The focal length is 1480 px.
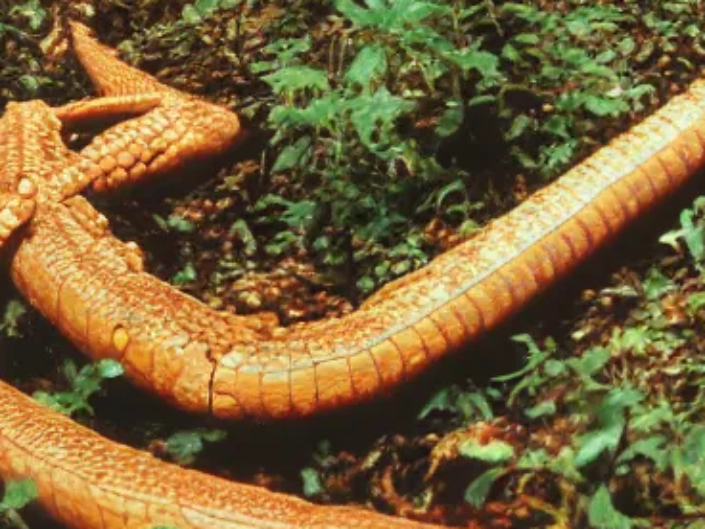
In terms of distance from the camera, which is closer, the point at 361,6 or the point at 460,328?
the point at 460,328

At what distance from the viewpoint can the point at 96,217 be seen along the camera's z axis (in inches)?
161

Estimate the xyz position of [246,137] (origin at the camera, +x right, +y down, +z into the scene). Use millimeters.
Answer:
(-313, -375, 4350)

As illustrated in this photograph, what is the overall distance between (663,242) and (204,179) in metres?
1.31

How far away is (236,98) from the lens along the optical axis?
14.5 ft

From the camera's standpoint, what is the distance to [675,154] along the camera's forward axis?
3.92m

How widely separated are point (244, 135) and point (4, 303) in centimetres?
87

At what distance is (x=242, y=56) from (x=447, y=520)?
165cm

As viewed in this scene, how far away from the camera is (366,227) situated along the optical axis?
4.07 m

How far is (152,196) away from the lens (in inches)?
168

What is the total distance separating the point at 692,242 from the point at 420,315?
2.42ft

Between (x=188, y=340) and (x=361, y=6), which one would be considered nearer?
(x=188, y=340)

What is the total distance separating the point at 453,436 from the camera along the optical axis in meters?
3.65

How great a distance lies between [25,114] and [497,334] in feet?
5.08

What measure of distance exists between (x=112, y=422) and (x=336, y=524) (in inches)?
29.1

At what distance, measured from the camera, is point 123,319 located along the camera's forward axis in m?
3.79

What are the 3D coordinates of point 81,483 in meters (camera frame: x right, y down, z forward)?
(-0.63, 0.51, 3.46)

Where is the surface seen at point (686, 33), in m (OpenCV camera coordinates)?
(0.96, -0.66, 4.31)

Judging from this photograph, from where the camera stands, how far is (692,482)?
3397mm

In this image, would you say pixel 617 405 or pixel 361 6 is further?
pixel 361 6

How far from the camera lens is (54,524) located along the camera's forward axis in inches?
138
